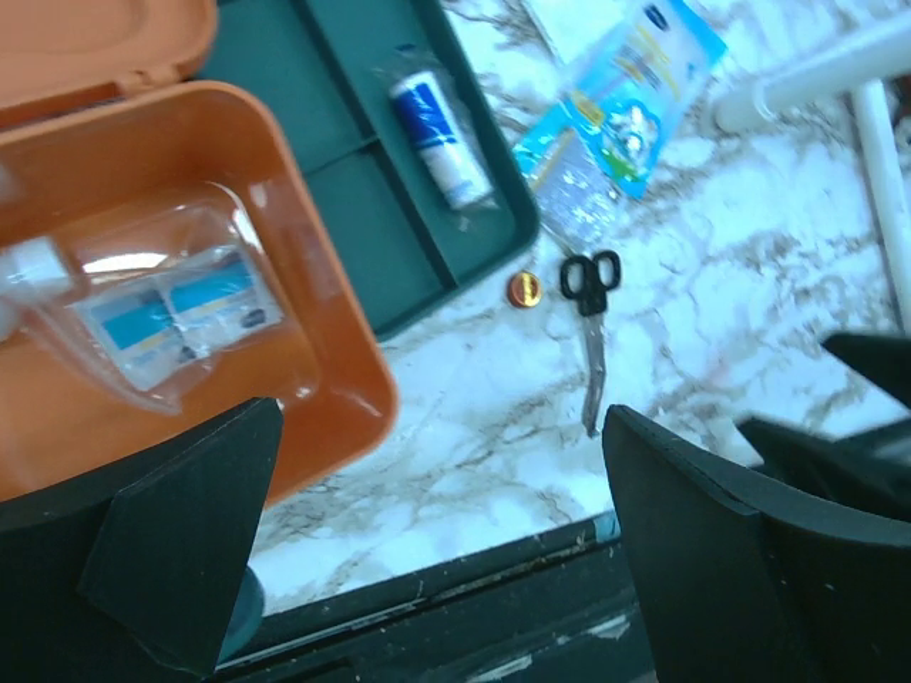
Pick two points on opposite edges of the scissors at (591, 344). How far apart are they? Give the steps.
Actual size ≈ 14.1 cm
Edge pixels: (591, 258), (591, 437)
Size in the image = 437 - 258 = 179 px
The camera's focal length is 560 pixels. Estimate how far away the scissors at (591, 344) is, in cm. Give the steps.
Depth = focal length × actual size / size in the image = 560 × 14.1 / 179 = 44.1 cm
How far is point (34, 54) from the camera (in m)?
0.203
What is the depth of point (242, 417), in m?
0.127
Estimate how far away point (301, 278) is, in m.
0.301
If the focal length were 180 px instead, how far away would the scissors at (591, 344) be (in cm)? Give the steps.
Depth = focal length × actual size / size in the image = 180 × 14.1 / 179 = 14.2 cm
